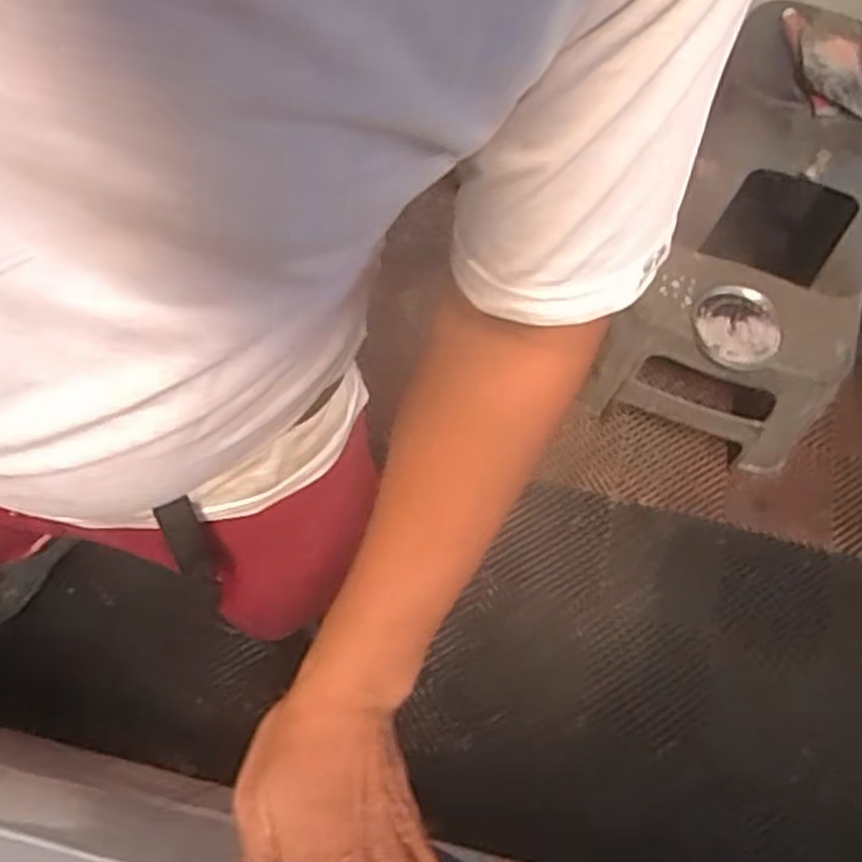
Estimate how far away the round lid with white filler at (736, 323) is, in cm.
132.4
